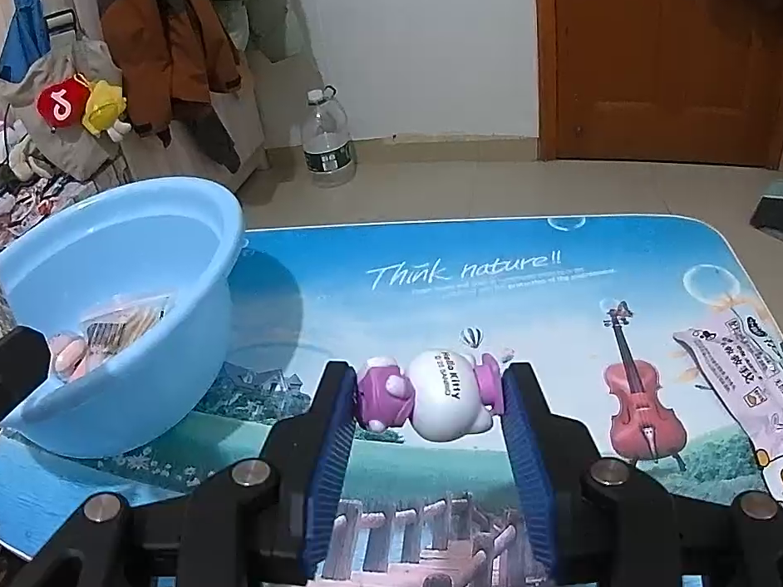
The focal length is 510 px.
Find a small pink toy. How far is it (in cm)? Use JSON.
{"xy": [450, 397], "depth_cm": 11.3}
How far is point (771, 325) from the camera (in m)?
0.308
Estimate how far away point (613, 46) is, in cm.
143.4
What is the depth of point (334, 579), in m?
0.206
